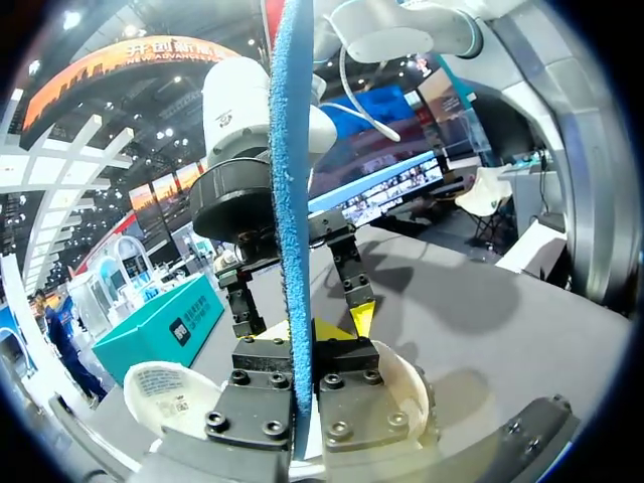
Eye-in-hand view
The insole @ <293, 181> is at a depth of five centimetres.
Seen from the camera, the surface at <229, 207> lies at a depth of twelve centimetres.
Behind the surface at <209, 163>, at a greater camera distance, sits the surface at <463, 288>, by seven centimetres.
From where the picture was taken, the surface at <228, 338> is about forty-four centimetres away.
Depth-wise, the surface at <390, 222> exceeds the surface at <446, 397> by three hundred six centimetres.
